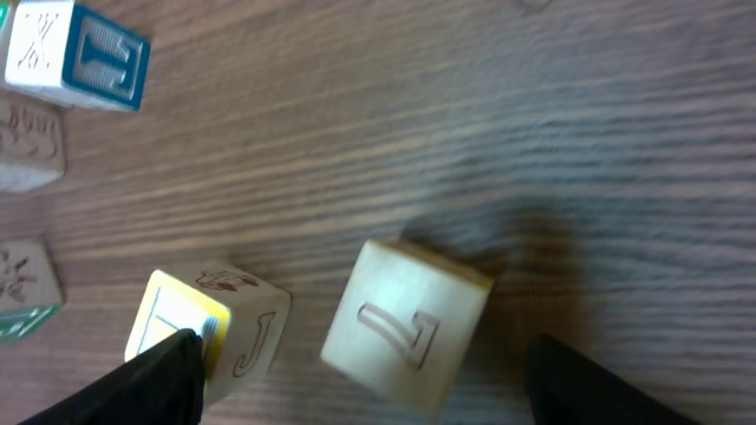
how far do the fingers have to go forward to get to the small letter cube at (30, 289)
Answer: The forward distance from the fingertips along the gripper's pointing direction to the small letter cube at (30, 289) is 0.055 metres.
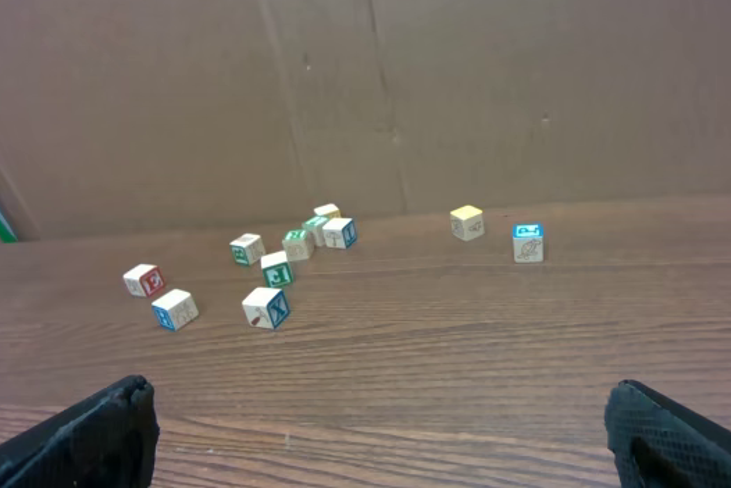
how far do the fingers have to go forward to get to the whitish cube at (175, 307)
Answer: The forward distance from the fingertips along the gripper's pointing direction to the whitish cube at (175, 307) is 0.327 metres.
